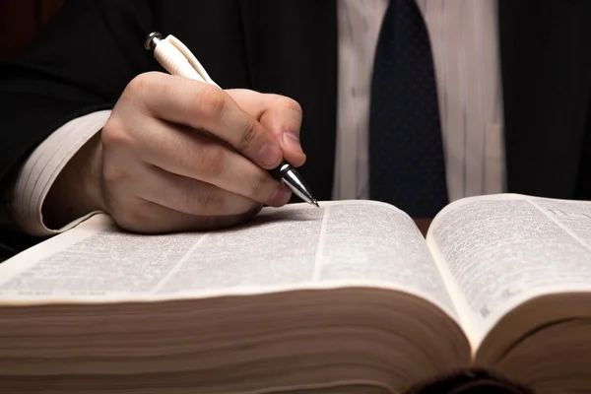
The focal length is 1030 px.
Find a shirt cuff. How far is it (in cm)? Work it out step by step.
Position in the image: (49, 171)
Endpoints: (19, 227), (93, 112)
Apparent size = √((93 - 19)² + (227 - 112)²) = 137 px
Actual size ≈ 7.6 cm
Distance from the camera = focal length · actual size / apparent size = 1030 · 7.6 / 137 = 57.1 cm
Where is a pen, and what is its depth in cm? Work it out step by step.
Position in the image: (195, 71)
Endpoints: (152, 33), (317, 205)
Apparent size = √((317 - 152)² + (205 - 33)²) = 238 px
Actual size ≈ 12.4 cm
Distance from the camera = focal length · actual size / apparent size = 1030 · 12.4 / 238 = 53.7 cm
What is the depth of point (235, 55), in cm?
76.2
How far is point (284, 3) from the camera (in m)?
0.737
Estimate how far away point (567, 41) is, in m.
0.733
